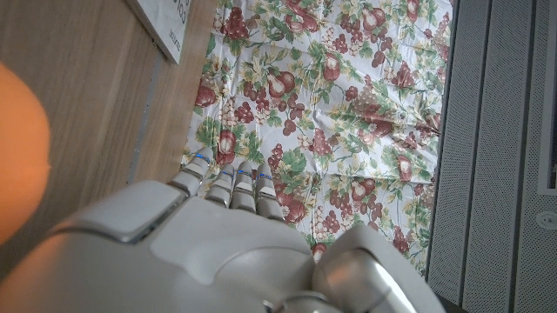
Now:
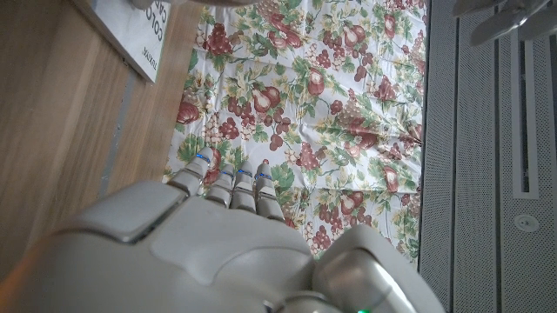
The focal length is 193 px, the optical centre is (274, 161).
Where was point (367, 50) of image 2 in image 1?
[387, 35]
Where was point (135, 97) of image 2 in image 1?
[161, 78]
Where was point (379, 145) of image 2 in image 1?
[394, 134]
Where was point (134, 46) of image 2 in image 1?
[162, 27]
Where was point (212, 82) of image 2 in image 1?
[229, 66]
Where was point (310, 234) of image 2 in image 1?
[320, 218]
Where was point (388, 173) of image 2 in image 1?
[402, 162]
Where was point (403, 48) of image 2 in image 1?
[426, 32]
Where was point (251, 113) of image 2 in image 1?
[265, 98]
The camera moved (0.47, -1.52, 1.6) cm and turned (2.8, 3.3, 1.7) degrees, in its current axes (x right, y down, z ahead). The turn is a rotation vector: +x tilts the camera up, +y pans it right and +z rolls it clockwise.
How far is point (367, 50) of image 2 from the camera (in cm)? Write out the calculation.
Same point in image 1: (387, 35)
Lens distortion: small, but non-square pixels can throw off triangulation
Depth by eye ≈ 69.3 cm
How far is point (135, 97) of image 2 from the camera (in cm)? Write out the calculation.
Same point in image 1: (161, 78)
Lens distortion: small, but non-square pixels can throw off triangulation
Depth by eye ≈ 28.1 cm
